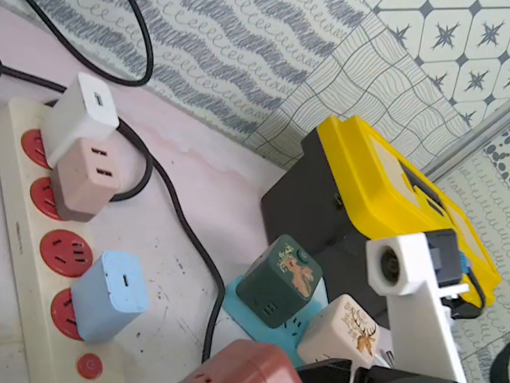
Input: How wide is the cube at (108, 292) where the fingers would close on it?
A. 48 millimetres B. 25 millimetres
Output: A
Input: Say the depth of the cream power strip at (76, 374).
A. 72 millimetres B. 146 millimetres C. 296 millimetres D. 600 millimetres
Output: C
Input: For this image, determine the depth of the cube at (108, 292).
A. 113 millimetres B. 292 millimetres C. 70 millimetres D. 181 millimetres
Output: B
